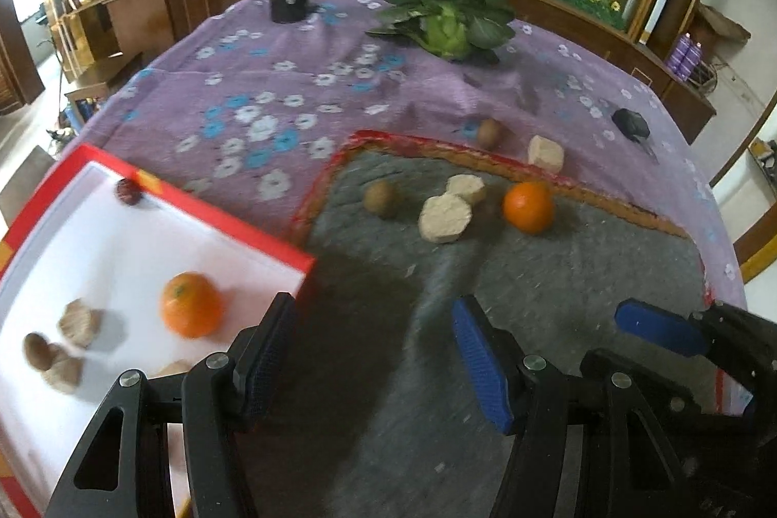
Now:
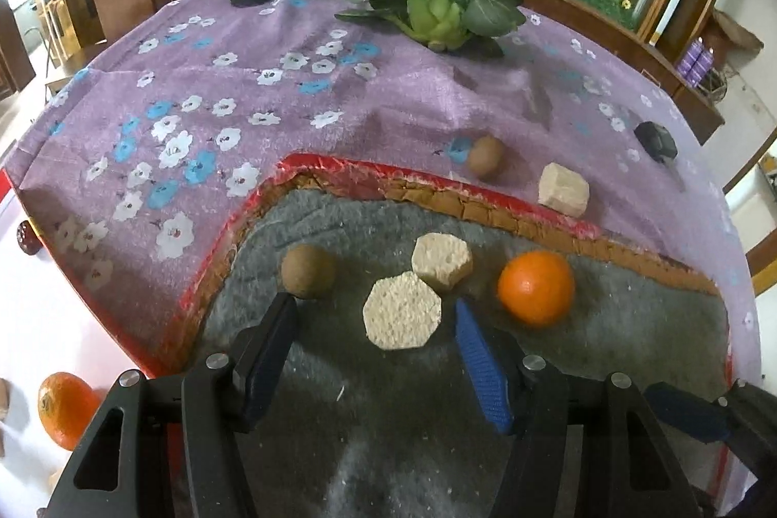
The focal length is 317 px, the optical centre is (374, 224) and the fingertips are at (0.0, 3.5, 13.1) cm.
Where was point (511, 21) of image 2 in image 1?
[503, 36]
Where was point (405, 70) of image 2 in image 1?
[427, 75]
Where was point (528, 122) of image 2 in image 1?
[520, 109]
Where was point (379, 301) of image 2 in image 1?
[431, 209]
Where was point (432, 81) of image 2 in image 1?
[448, 83]
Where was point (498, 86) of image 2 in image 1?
[496, 85]
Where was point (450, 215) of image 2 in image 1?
[468, 167]
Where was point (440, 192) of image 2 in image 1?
[461, 153]
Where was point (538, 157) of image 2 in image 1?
[527, 133]
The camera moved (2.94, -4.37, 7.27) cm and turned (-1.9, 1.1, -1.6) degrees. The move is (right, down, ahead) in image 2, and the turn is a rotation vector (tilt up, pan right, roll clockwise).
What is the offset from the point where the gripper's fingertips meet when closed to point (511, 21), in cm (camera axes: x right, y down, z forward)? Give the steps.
Same point in image 1: (503, 36)
Lens distortion: too large to triangulate
Depth ~ 19.9 cm
Right of the camera ~ 11.0 cm
Down from the camera ~ -16.4 cm
Offset = (right, down, depth) - fingertips = (11.0, -16.4, 19.9) - (0.0, 3.5, 13.1) = (11.0, -19.9, 6.8) cm
Would the fingertips close on that exact spot? no
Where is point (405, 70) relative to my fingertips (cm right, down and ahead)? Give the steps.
Same point in image 1: (427, 75)
Lens distortion: too large to triangulate
Depth ~ 21.9 cm
Right of the camera ~ 2.4 cm
Down from the camera ~ -11.7 cm
Offset = (right, down, depth) - fingertips = (2.4, -11.7, 21.9) - (0.0, 3.5, 13.1) = (2.4, -15.2, 8.8) cm
Would the fingertips close on that exact spot? no
